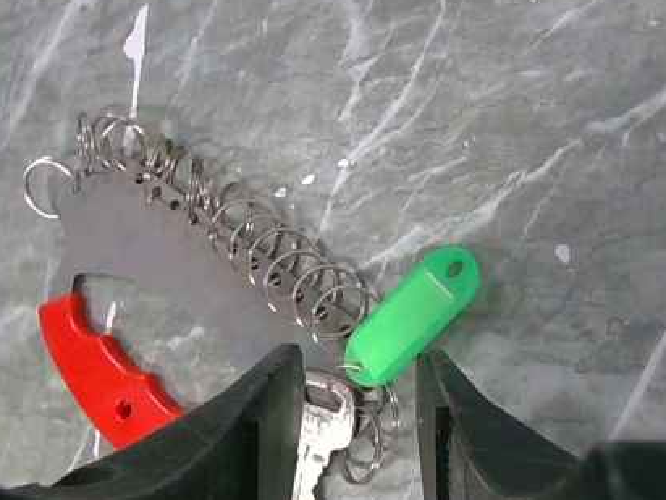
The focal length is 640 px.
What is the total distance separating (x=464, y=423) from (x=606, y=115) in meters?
0.11

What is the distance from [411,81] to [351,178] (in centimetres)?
3.5

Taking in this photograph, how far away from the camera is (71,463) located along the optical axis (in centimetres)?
24.4

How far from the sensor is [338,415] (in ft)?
0.62

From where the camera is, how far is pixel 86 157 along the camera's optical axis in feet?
0.84

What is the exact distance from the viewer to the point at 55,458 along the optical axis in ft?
0.81

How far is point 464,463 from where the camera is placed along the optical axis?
8.4 centimetres

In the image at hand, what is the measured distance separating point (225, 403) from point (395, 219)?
0.334 feet

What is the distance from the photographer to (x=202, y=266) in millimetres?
220

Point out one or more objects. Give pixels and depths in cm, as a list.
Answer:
- small silver key (314,458): 19.2 cm
- green key (413,314): 17.6 cm
- red key (96,369): 23.5 cm

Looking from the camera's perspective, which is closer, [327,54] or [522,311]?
[522,311]

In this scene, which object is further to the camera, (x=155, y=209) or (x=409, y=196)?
(x=155, y=209)

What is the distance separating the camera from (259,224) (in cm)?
21.5

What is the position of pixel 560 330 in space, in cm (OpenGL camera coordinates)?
(6.2, -2.2, -16.7)

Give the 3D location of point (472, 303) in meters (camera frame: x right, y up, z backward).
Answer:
(0.040, -0.015, -0.179)

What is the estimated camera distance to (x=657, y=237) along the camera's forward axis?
0.520 ft

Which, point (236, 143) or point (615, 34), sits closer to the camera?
point (615, 34)

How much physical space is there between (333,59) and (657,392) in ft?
0.46
